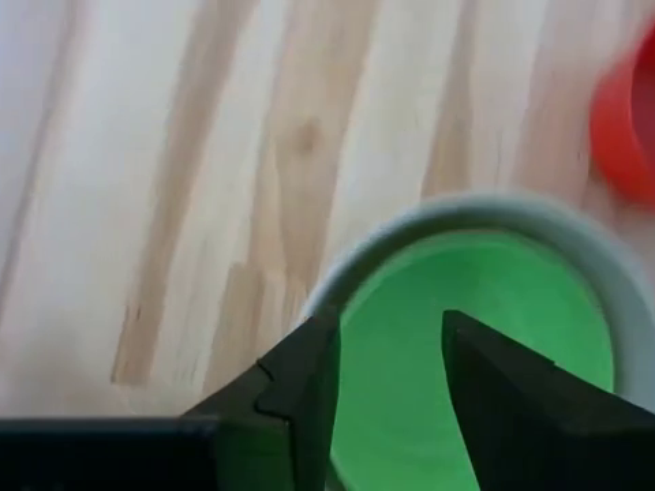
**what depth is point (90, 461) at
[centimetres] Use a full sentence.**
Relative to the camera, point (90, 461) sits at a depth of 3.7 cm.

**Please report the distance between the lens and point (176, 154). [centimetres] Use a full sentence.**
Looking through the camera, point (176, 154) is about 21.8 cm away.

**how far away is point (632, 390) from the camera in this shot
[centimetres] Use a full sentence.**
In camera coordinates, point (632, 390) has a depth of 18.4 cm.

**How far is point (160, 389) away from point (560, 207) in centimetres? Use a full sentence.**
Between point (160, 389) and point (560, 207), the distance is 22.7 cm.

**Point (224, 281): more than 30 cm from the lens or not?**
no

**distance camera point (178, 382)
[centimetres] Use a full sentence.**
Looking through the camera, point (178, 382) is about 21.8 cm away.

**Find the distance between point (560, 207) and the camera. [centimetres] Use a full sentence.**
The distance between the lens and point (560, 207) is 23.3 cm.

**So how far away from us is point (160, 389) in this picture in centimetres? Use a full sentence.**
In this image, the depth of point (160, 389) is roughly 21.7 cm.

